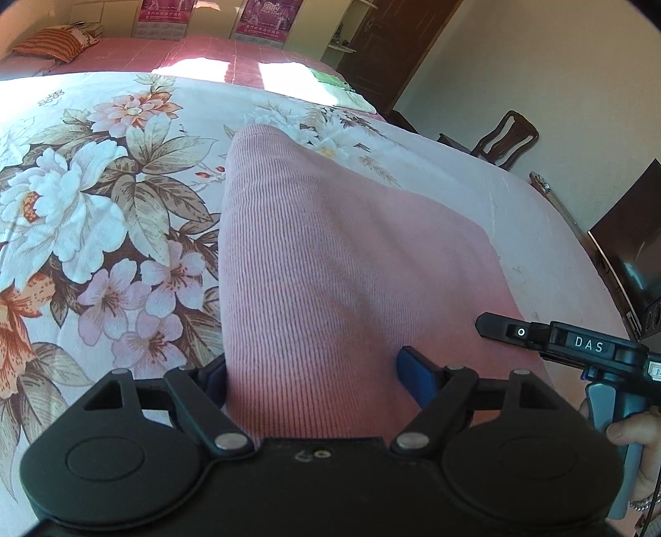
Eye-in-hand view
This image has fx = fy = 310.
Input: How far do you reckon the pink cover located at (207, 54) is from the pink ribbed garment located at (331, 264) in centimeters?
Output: 144.2 centimetres.
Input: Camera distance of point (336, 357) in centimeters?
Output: 11.7 centimetres.
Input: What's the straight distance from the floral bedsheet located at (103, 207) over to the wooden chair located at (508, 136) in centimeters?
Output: 260.6 centimetres.
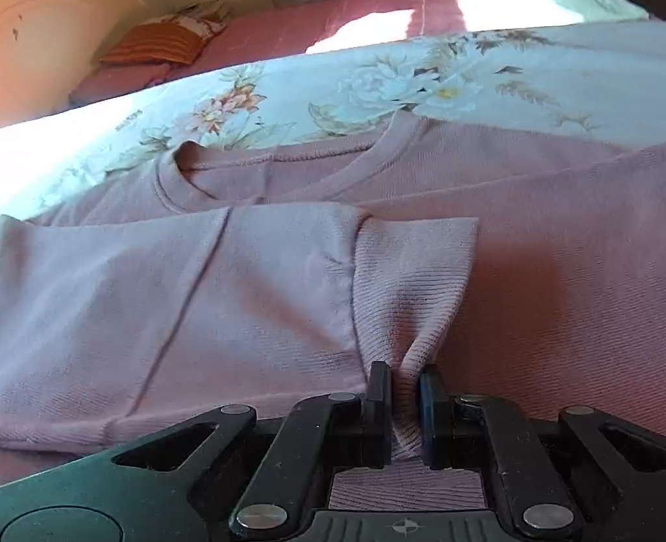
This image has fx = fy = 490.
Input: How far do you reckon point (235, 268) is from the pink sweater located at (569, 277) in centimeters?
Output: 16.3 centimetres.
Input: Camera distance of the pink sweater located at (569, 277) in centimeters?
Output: 19.9 centimetres.
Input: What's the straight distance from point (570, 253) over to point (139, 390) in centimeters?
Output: 21.0 centimetres.
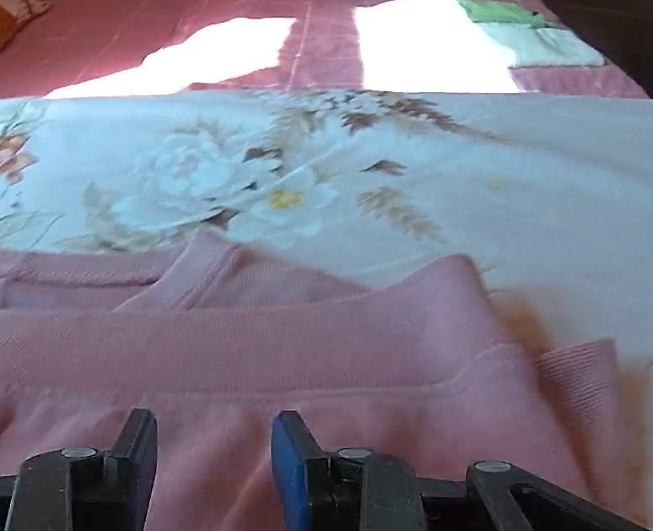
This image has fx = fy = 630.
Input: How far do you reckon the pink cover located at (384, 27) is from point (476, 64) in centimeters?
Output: 26.0 centimetres.
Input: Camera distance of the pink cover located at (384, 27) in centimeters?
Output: 127.1 centimetres.
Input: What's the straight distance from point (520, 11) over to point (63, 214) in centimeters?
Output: 134.3 centimetres.
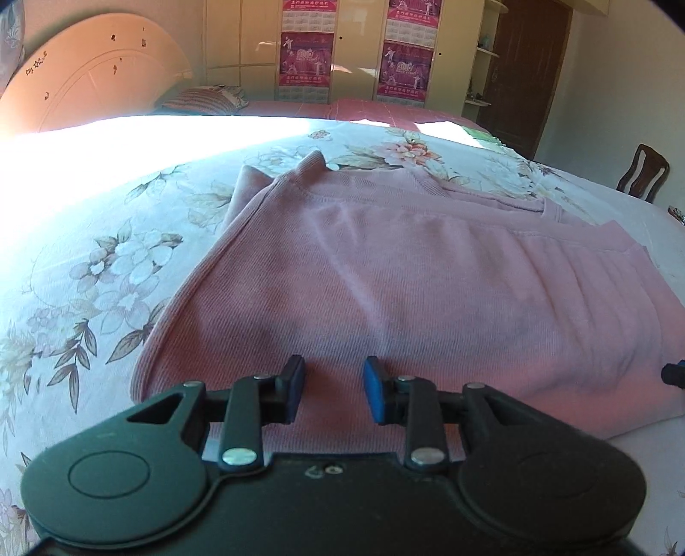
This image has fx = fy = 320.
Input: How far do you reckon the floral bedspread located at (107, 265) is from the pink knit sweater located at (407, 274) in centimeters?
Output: 22.1 centimetres.
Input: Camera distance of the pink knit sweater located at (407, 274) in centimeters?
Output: 19.4 centimetres.
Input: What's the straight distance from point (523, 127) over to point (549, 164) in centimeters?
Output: 49.1 centimetres.
